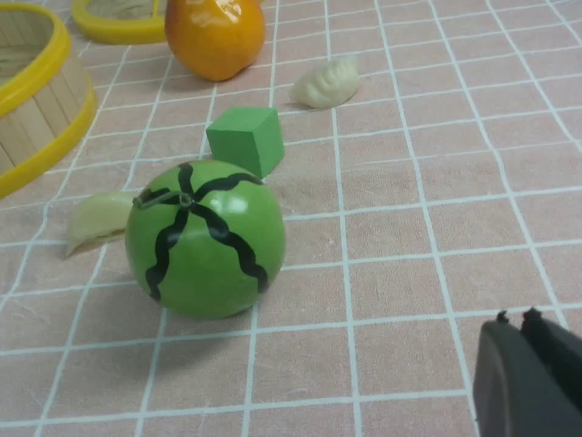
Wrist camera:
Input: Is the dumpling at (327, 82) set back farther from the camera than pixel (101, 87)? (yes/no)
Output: No.
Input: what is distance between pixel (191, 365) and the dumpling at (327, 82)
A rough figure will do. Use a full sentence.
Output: Measured in 3D, the distance from pixel (191, 365) to the dumpling at (327, 82) is 231 millimeters.
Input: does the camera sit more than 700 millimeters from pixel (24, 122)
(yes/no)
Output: No.
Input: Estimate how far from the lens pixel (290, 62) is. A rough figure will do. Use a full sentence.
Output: The distance between the camera and pixel (290, 62) comes out to 473 millimeters.
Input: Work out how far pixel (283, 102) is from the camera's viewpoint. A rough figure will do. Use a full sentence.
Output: The distance between the camera and pixel (283, 102) comes out to 428 millimeters.
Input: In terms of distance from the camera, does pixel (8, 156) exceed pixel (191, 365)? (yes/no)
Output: Yes.
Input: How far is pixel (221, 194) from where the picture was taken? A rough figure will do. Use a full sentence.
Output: In this image, the depth of pixel (221, 194) is roughly 240 millimeters.
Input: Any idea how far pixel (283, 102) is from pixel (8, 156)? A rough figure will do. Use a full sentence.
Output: Between pixel (283, 102) and pixel (8, 156), the distance is 199 millimeters.
